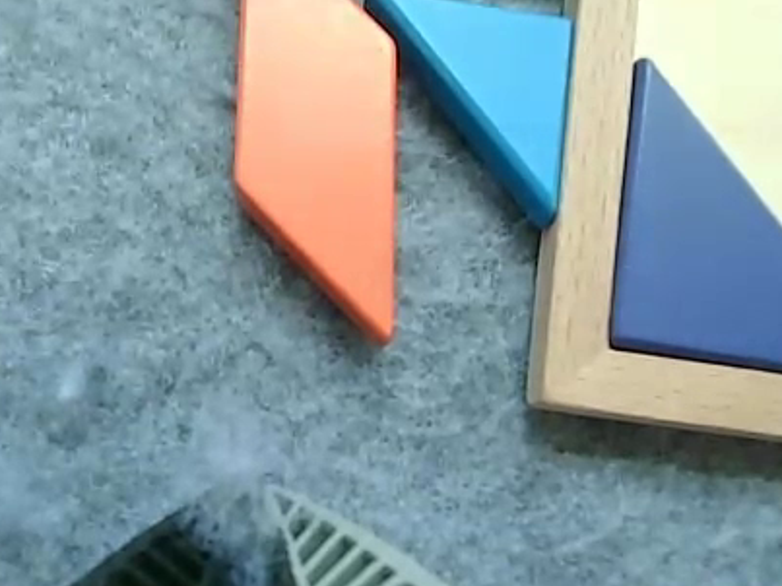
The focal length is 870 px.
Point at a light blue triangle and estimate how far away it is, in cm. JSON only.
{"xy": [491, 65], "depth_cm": 13.9}
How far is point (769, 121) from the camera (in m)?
0.146
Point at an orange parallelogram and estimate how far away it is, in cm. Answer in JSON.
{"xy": [315, 113], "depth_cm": 13.6}
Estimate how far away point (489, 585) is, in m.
0.136
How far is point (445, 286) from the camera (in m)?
0.143
